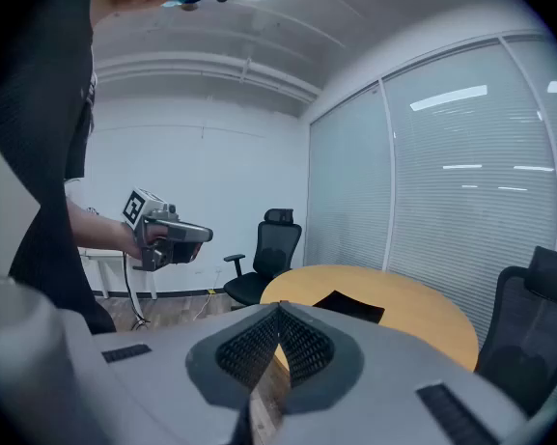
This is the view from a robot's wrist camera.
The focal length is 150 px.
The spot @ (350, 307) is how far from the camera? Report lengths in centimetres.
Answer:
51
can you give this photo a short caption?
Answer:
a person holds a gripper device in an office room with a round wooden table.
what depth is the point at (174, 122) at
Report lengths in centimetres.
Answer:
139
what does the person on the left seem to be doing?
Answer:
holding up a hand-held gripper device
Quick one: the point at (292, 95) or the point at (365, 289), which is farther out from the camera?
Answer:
point at (292, 95)
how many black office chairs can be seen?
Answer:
two chairs
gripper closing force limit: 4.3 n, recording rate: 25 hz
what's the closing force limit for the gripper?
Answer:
the gripper's closing force limit is 4.3 n.
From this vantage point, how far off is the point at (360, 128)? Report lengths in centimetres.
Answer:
113
